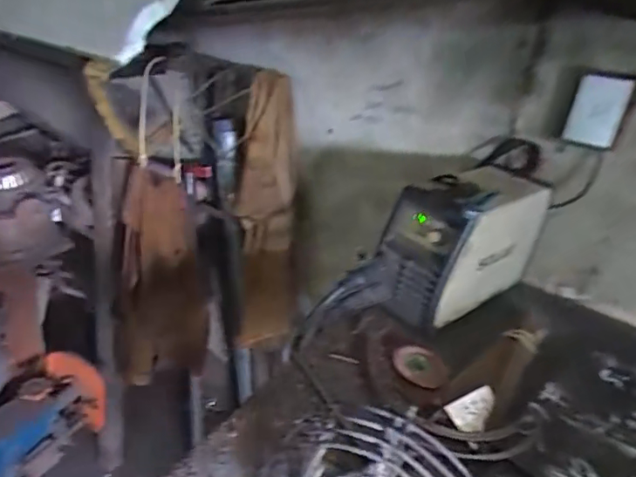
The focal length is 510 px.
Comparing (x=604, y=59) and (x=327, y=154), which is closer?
(x=604, y=59)

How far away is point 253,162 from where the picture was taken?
109.7 centimetres

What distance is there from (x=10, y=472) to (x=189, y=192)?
773mm

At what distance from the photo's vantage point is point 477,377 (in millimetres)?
771

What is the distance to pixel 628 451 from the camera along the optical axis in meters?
0.716

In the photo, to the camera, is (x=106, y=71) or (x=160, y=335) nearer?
(x=106, y=71)

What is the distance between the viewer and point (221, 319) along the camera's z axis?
5.264 ft

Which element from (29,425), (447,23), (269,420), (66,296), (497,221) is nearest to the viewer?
(269,420)

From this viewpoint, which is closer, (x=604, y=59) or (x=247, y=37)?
(x=604, y=59)

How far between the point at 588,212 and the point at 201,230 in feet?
2.923

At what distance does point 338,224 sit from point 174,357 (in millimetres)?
531

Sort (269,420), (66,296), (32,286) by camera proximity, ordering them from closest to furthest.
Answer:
1. (269,420)
2. (32,286)
3. (66,296)

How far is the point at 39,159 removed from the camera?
143.5 cm

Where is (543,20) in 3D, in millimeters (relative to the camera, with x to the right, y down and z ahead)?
(395, -386, 926)

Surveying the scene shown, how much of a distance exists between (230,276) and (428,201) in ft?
2.467

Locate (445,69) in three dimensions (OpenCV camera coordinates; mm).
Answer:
(266, -358, 1090)

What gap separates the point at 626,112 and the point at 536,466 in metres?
0.633

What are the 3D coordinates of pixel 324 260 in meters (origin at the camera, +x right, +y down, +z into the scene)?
(0.014, 0.059, 1.392)

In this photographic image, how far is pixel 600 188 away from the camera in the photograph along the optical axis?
100.9cm

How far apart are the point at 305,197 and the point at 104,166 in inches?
17.97

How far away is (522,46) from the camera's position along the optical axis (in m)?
0.977

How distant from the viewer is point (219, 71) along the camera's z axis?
1173 mm

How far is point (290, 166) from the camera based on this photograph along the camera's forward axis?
114.6 centimetres
